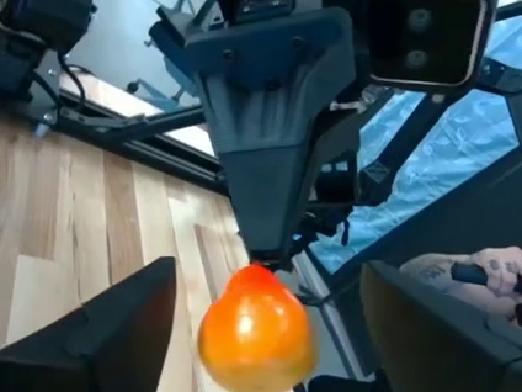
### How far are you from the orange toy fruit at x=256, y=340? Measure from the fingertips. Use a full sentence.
The distance separating the orange toy fruit at x=256, y=340 from the fingertips is 0.016m.

